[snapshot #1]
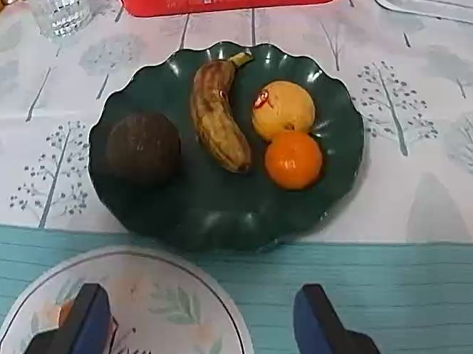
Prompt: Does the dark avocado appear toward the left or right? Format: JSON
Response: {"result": "left"}

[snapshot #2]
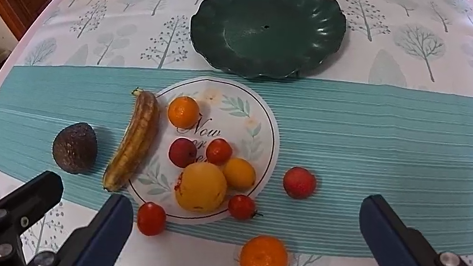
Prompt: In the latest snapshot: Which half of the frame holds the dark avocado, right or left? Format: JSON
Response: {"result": "left"}

